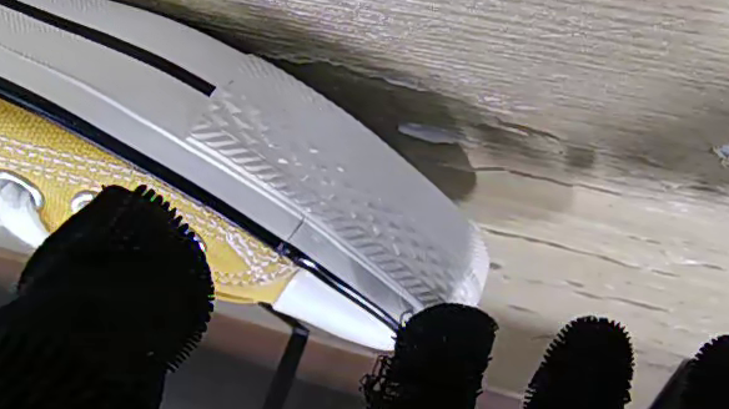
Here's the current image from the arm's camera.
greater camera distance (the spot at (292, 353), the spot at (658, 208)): the spot at (292, 353)
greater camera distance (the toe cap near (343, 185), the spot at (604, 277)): the spot at (604, 277)
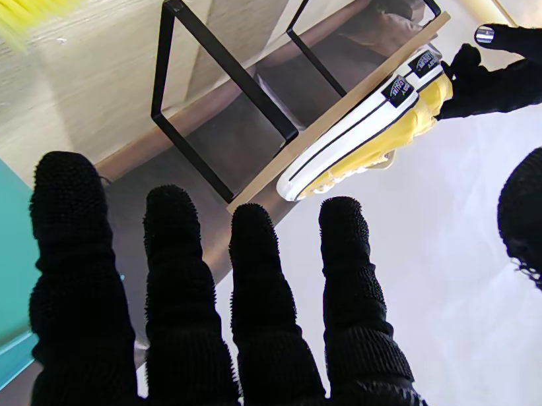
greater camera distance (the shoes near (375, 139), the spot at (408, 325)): the spot at (408, 325)
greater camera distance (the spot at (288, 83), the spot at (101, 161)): the spot at (288, 83)
